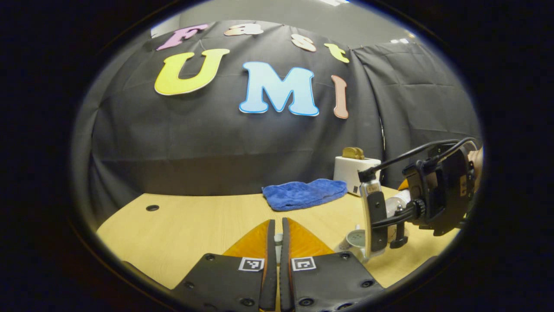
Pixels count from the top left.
<question>Camera distance of point [240, 229]?
[A] 333 mm
[B] 154 mm</question>
<answer>[A] 333 mm</answer>
<question>How much distance separates the camera from the lid @ [278, 239]?
[A] 99 mm
[B] 23 mm
[C] 48 mm
[D] 11 mm</question>
<answer>[A] 99 mm</answer>
<question>Estimate the distance that separates the lid @ [278, 239] and point [177, 172].
[A] 364 mm
[B] 139 mm
[C] 588 mm
[D] 225 mm</question>
<answer>[C] 588 mm</answer>
<question>Estimate how far point [194, 212] lies from point [339, 182] in the physical scene.
[A] 2401 mm
[B] 651 mm
[C] 1250 mm
[D] 339 mm</question>
<answer>[B] 651 mm</answer>
<question>What is the distance between point [160, 191] and point [237, 144], measured point to point?
[A] 293 mm
[B] 470 mm</question>
<answer>[B] 470 mm</answer>
<question>Quick one: depth of point [194, 212]?
[A] 135 mm
[B] 277 mm
[C] 397 mm
[D] 193 mm</question>
<answer>[C] 397 mm</answer>
<question>What depth would a depth sensor at the camera report for point [237, 144]?
[A] 567 mm
[B] 836 mm</question>
<answer>[A] 567 mm</answer>
<question>Compared with point [339, 182], is point [196, 244] farther from the camera?
[A] Yes
[B] No</question>
<answer>[B] No</answer>
